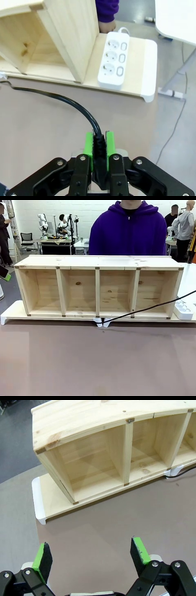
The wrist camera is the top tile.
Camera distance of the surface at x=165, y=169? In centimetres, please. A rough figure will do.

114 cm

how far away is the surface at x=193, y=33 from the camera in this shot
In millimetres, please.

525 mm

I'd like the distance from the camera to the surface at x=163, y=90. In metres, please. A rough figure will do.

1.29 m

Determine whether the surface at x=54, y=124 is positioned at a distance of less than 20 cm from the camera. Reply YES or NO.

NO

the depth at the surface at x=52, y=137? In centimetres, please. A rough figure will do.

44 cm

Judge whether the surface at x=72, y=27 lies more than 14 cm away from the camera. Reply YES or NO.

YES

